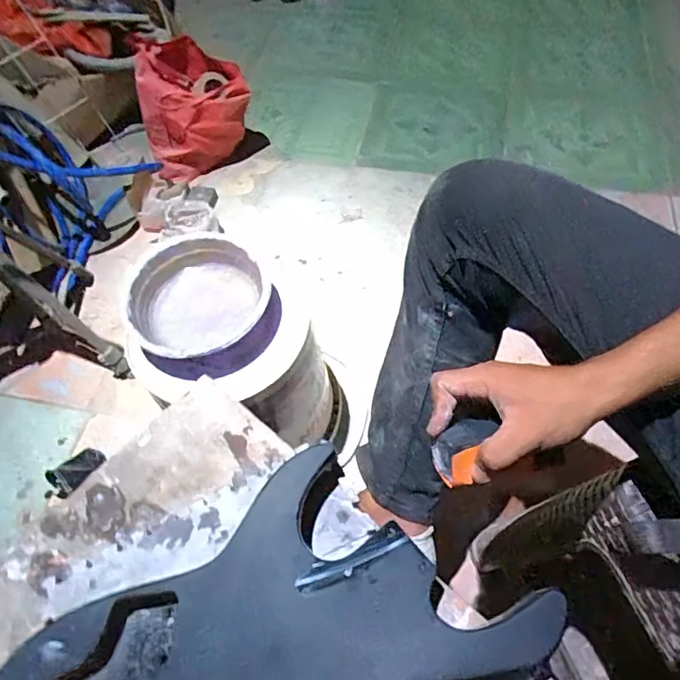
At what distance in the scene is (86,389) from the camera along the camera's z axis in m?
1.074

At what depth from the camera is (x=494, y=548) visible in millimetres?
768

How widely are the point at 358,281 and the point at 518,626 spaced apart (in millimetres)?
845

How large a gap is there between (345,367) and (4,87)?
1.046 m

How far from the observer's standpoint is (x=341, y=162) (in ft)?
4.623

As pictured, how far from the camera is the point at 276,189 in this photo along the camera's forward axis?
4.385 feet

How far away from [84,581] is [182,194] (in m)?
0.992

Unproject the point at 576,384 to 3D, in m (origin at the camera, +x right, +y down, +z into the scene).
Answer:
(0.172, 0.032, 0.369)

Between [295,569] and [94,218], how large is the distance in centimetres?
114.5

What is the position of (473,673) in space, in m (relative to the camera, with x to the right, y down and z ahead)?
(0.102, 0.254, 0.387)

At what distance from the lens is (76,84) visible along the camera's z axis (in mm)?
1243

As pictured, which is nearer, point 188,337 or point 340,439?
point 188,337

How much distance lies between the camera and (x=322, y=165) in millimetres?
1361

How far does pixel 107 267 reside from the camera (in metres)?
1.247

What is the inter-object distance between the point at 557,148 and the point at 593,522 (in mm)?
1224

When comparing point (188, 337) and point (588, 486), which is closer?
point (588, 486)

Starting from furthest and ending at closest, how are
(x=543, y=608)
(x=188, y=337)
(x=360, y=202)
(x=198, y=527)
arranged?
(x=360, y=202)
(x=188, y=337)
(x=198, y=527)
(x=543, y=608)

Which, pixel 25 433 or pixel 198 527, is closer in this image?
pixel 198 527

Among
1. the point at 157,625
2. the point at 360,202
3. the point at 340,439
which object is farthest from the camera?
the point at 360,202

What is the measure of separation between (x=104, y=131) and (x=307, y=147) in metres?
0.559

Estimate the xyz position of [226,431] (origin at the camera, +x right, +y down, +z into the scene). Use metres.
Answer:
(-0.126, 0.102, 0.562)

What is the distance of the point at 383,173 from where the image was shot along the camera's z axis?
127.8 centimetres

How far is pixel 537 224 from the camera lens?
0.460 metres
